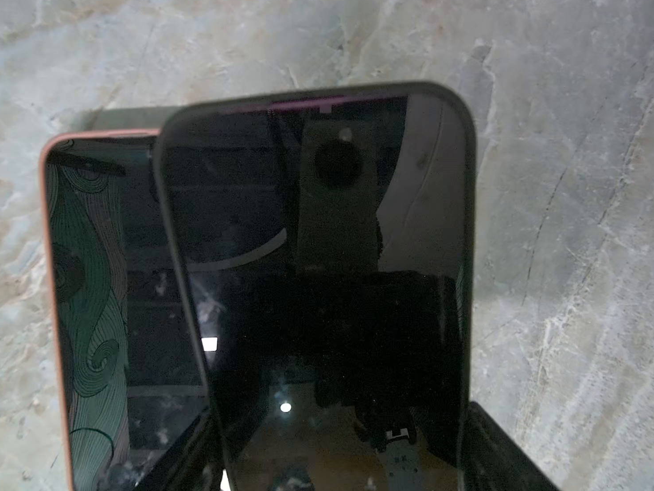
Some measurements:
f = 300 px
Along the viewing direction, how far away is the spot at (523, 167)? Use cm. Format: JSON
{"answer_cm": 12.8}
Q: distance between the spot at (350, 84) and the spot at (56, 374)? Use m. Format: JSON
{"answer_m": 0.178}
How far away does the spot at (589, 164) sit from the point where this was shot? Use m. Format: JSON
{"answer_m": 0.127}
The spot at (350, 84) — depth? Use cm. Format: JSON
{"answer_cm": 12.9}
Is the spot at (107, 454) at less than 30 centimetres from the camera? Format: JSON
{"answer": true}
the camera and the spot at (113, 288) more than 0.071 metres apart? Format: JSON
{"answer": true}
